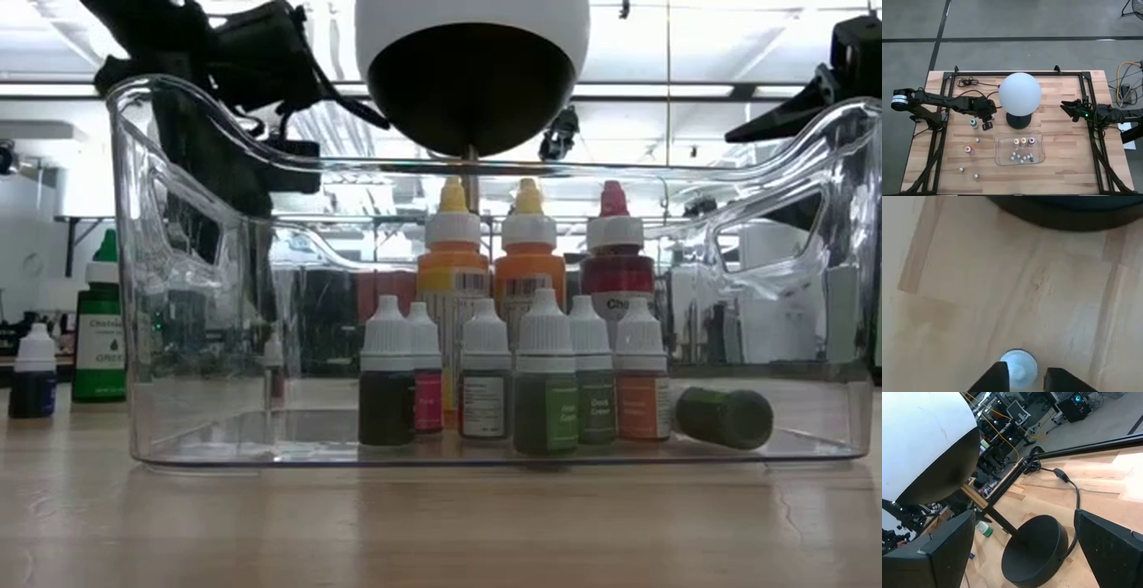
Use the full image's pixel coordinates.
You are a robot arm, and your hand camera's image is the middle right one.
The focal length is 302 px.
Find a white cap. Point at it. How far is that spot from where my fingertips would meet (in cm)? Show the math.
Where the fingertips would meet: pixel (1030, 376), depth ≈ 11.0 cm
White cap: pixel (1019, 360), depth ≈ 16.0 cm
Forward = object depth - fingertip depth = 16.0 - 11.0 = 5.0 cm
Right of the fingertips ≈ -0.1 cm
Down from the fingertips ≈ 0.0 cm
Straight-line distance = √(forward² + right² + down²) = √(5.0² + (-0.1)² + 0.0²) = 5.0 cm
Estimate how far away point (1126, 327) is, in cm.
16.6
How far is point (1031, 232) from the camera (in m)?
0.171
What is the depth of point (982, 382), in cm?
8.4
